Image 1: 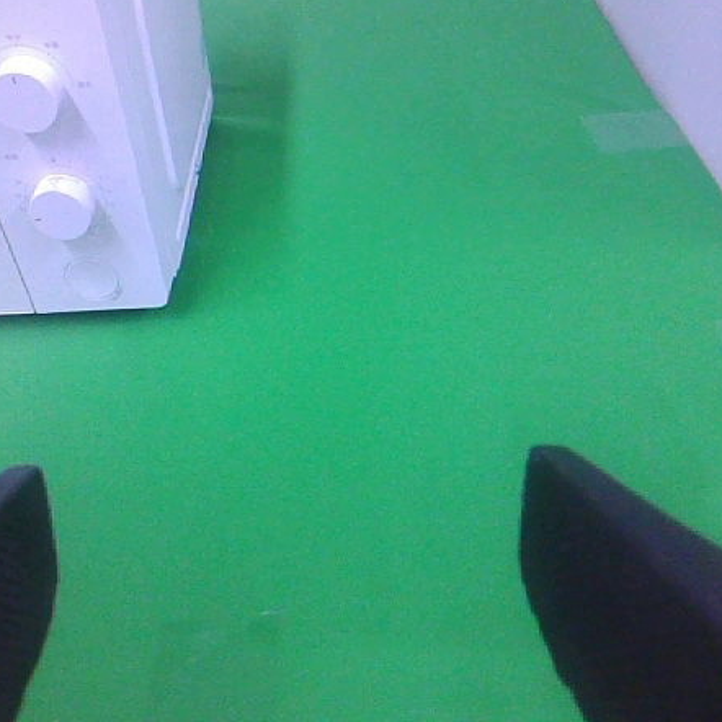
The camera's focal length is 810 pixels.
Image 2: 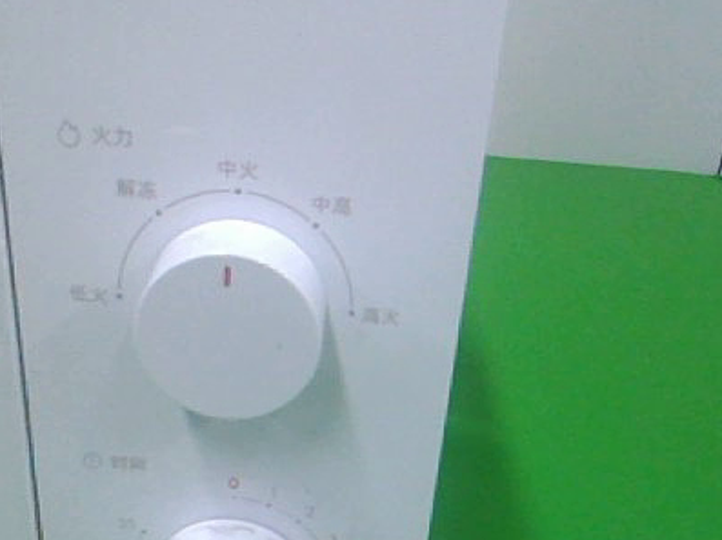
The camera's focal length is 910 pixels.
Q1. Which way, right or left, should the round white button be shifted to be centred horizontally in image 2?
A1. right

